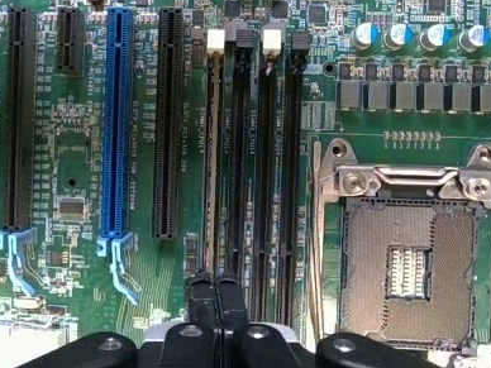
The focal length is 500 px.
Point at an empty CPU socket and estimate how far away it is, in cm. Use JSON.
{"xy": [408, 267], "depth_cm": 19.3}
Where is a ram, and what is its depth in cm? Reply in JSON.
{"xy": [211, 161], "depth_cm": 19.7}
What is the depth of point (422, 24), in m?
0.193
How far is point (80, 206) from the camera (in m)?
0.205
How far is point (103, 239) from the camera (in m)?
0.191
